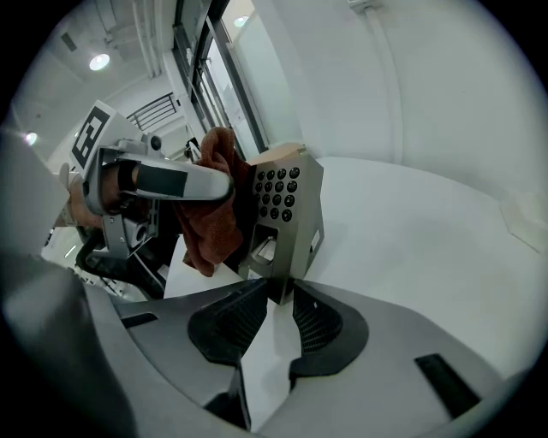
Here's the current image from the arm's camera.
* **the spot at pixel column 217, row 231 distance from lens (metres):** 0.11
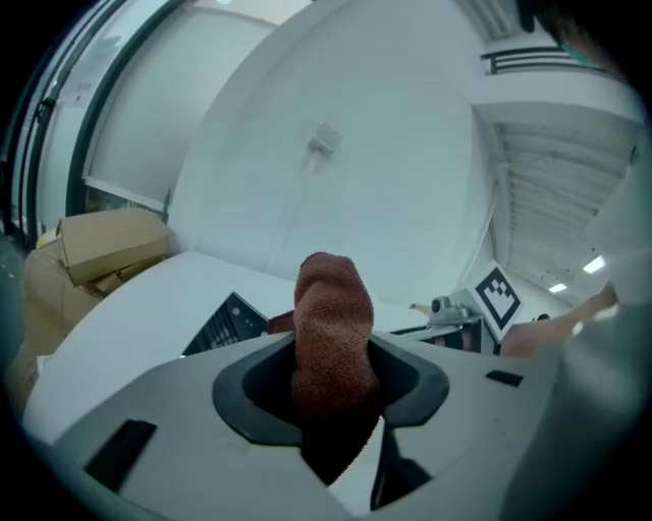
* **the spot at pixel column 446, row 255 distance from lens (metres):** 1.04
